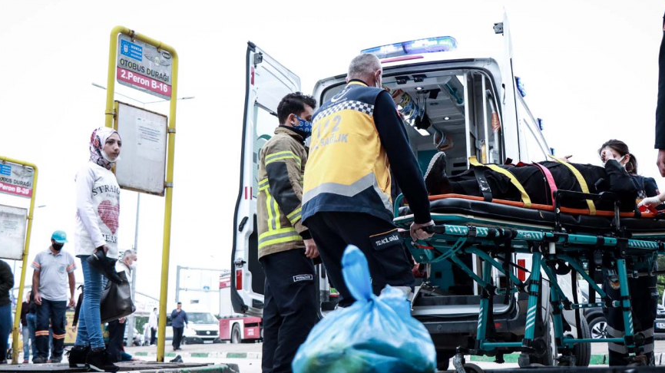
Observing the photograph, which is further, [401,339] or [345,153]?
[345,153]

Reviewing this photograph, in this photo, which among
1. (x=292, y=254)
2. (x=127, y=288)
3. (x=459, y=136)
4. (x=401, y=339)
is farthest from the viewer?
(x=459, y=136)

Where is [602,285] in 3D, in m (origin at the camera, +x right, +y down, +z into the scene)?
(2.04, 0.75, 5.42)

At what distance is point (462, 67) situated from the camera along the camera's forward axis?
238 inches

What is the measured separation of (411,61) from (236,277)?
7.80ft

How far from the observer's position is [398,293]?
255 centimetres

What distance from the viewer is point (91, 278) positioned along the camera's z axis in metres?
5.07

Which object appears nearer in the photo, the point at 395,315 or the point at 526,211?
the point at 395,315

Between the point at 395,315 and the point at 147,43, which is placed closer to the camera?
the point at 395,315

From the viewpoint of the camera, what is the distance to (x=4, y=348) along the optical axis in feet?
32.6

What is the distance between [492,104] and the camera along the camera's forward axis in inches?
249

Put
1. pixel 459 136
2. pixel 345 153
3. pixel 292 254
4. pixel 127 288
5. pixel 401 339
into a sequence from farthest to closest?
1. pixel 459 136
2. pixel 127 288
3. pixel 292 254
4. pixel 345 153
5. pixel 401 339

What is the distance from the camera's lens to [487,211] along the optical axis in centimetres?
435

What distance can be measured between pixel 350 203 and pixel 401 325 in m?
1.02

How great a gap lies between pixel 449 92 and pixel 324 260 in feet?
17.0

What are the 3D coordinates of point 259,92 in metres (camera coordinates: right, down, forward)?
(-0.63, -0.81, 6.18)

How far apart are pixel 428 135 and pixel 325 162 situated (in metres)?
6.27

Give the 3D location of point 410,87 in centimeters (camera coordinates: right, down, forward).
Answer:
(83, -105, 761)

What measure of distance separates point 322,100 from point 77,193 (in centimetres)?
242

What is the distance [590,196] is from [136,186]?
3.78m

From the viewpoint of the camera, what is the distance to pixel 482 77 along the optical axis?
6.34m

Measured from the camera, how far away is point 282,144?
14.7 ft

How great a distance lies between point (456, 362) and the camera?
4.38 metres
